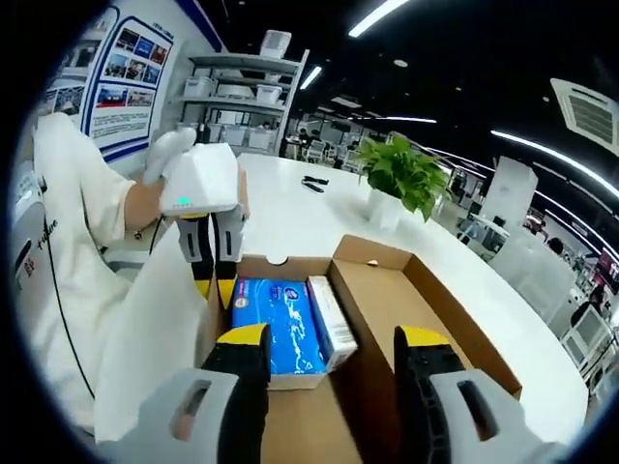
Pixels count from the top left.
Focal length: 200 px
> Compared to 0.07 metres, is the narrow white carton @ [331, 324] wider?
No
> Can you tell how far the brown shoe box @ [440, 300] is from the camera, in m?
About 0.268 metres
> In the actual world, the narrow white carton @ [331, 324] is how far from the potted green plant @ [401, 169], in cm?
About 55.1 centimetres
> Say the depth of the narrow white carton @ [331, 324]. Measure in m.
About 0.212 metres
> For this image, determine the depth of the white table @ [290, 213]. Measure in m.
About 0.621 metres
